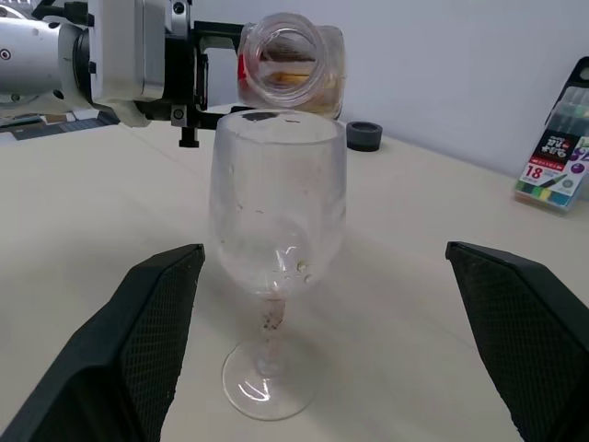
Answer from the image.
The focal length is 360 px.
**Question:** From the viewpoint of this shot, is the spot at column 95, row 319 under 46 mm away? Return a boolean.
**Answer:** false

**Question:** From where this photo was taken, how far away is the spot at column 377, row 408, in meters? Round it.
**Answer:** The depth is 0.24 m.

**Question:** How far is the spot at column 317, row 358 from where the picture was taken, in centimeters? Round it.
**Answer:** Approximately 27 cm.

